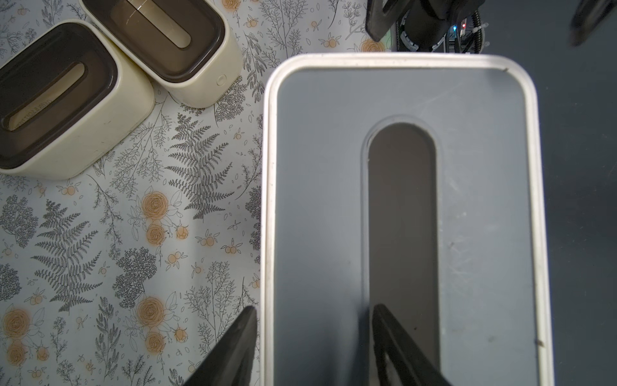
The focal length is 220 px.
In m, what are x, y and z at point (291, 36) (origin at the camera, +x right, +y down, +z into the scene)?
(-0.032, -0.232, 0.346)

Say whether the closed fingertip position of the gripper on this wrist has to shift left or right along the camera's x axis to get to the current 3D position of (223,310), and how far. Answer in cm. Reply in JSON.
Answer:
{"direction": "left", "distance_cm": 13.0}

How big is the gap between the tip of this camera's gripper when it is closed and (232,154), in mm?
288

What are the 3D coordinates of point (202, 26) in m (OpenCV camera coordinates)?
(-0.139, -0.196, 0.274)

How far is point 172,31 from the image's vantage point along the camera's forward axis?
279mm

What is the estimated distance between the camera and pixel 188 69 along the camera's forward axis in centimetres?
26.9

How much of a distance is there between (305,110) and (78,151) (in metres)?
0.369

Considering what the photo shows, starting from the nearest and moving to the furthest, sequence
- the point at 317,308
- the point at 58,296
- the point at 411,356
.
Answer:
the point at 411,356 < the point at 317,308 < the point at 58,296

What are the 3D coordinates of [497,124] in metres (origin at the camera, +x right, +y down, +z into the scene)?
(0.080, -0.027, 0.093)

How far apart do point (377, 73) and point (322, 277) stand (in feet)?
0.274

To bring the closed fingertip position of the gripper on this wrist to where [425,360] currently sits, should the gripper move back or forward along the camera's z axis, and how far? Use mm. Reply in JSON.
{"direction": "back", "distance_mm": 34}

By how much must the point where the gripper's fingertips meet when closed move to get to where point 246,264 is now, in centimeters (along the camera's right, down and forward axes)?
(-9.7, 5.1, 22.8)

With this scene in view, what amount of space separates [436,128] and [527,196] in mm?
47

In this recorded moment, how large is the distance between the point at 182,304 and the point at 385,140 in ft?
1.190

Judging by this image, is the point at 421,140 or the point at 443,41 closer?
the point at 421,140

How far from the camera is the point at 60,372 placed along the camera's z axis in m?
0.313

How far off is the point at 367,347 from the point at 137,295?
0.381 m

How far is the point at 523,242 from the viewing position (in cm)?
9.0

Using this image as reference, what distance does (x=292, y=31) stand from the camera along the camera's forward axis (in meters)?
0.347

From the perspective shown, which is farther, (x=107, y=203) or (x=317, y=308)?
(x=107, y=203)

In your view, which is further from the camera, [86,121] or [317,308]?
[86,121]

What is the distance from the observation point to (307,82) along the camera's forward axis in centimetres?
9.2

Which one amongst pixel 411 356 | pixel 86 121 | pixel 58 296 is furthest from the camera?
pixel 58 296

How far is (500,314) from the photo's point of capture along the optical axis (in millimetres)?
88

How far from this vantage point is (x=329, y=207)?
3.48 inches

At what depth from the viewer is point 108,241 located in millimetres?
325
